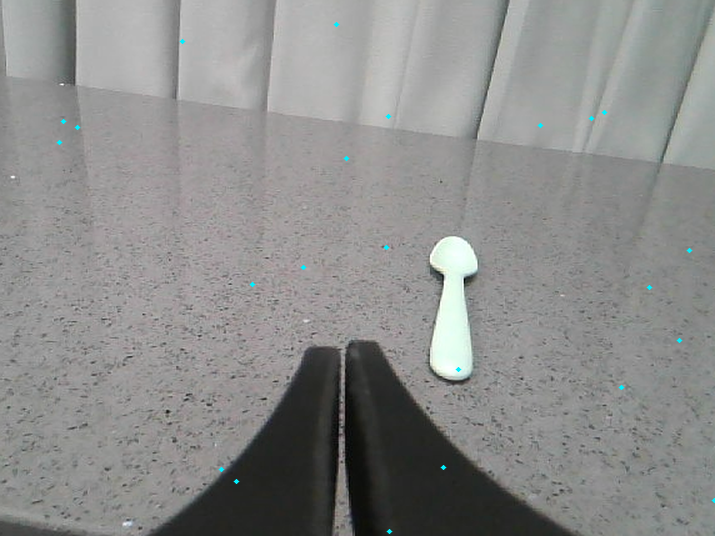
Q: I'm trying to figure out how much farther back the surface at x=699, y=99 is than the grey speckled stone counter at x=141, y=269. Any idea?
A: 14.2 inches.
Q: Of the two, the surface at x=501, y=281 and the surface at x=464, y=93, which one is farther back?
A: The surface at x=464, y=93.
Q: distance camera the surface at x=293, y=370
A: 12.3 inches.
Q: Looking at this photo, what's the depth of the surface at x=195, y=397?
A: 11.3 inches.
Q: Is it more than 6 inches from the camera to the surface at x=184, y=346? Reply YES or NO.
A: YES.
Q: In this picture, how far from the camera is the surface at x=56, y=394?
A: 10.9 inches.
